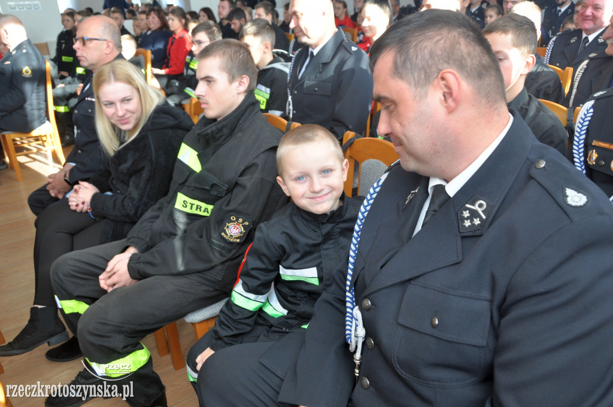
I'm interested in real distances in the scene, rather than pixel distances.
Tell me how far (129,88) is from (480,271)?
1766 mm

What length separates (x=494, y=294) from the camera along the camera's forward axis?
31.0 inches

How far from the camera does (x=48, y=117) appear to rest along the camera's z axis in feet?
14.1

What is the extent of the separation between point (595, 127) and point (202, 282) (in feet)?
4.68

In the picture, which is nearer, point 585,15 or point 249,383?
point 249,383

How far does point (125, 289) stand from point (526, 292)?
1335 millimetres

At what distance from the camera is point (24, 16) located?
27.0ft

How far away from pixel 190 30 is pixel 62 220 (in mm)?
4091

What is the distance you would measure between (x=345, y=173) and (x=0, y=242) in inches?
109

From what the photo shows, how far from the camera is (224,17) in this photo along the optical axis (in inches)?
297

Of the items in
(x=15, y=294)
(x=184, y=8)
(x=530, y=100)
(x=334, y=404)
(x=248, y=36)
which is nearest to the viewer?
(x=334, y=404)

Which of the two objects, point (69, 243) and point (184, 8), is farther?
point (184, 8)

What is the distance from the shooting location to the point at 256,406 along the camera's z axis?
116cm

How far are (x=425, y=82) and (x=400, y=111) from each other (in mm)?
71

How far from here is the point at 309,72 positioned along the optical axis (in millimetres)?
2746

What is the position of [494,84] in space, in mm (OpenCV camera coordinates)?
(358, -227, 859)

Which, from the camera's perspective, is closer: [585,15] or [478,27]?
[478,27]

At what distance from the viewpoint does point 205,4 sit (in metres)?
10.5

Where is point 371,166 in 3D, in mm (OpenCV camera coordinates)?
(231, -131, 1604)

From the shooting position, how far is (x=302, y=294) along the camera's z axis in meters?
1.45

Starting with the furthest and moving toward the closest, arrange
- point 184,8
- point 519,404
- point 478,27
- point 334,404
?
point 184,8, point 334,404, point 478,27, point 519,404

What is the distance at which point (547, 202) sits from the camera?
77cm

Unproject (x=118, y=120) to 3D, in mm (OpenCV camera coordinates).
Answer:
(-846, -375, 2025)
